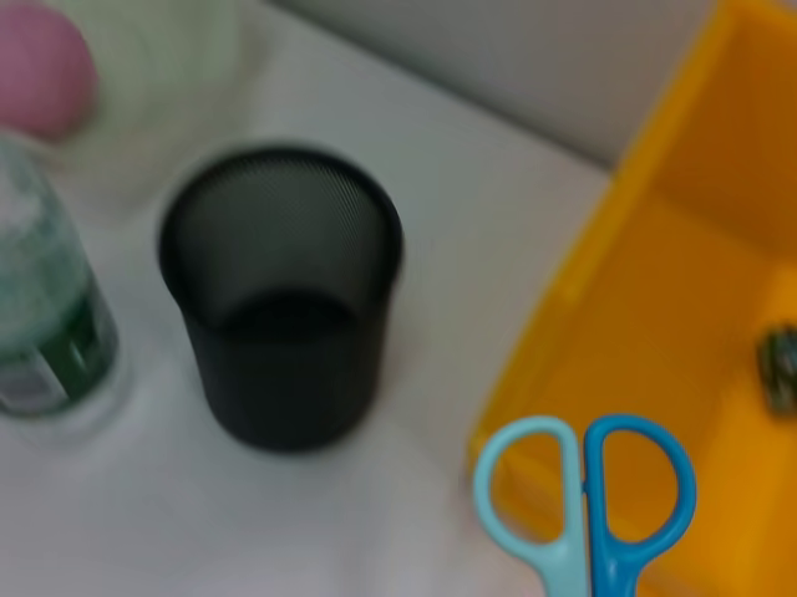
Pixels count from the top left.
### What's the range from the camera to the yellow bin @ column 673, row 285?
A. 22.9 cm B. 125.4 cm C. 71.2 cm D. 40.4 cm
D. 40.4 cm

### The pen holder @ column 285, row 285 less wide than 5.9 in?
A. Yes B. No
A. Yes

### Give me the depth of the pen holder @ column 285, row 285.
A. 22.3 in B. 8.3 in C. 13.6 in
C. 13.6 in

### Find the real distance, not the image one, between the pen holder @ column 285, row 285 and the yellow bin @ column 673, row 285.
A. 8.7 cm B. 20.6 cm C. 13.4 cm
B. 20.6 cm

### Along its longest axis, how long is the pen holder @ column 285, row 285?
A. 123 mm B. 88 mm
A. 123 mm

